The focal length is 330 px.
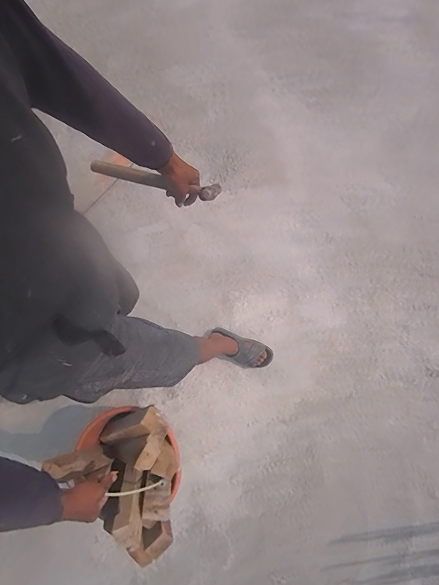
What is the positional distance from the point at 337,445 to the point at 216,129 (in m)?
1.720

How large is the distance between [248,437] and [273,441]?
10.8 centimetres

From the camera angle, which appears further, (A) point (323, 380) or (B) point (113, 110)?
(A) point (323, 380)

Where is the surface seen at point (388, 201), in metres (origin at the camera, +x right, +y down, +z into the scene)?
(0.851, -0.459, 1.679)

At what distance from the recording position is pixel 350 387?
1.493 m

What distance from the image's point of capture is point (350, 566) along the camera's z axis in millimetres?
1256

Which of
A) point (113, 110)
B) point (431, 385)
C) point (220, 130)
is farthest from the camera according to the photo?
point (220, 130)

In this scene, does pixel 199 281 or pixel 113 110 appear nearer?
pixel 113 110

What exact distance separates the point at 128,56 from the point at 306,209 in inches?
59.04

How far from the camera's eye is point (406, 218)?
65.35 inches

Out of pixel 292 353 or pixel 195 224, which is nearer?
pixel 292 353

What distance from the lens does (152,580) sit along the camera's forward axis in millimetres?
1290

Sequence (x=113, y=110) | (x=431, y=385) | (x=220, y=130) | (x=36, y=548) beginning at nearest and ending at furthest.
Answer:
(x=113, y=110), (x=36, y=548), (x=431, y=385), (x=220, y=130)

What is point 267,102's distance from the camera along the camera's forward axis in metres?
1.975

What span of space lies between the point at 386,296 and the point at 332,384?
1.595 ft

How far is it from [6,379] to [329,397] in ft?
4.360

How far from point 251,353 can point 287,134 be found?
4.147 feet

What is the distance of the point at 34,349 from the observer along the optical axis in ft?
1.424

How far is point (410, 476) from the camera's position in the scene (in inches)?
55.07

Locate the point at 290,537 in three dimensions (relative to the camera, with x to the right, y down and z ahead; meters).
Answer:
(0.275, 0.947, 1.286)

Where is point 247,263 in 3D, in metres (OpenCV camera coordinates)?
(0.136, -0.142, 1.643)

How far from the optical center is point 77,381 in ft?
1.971

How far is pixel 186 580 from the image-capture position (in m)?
1.281
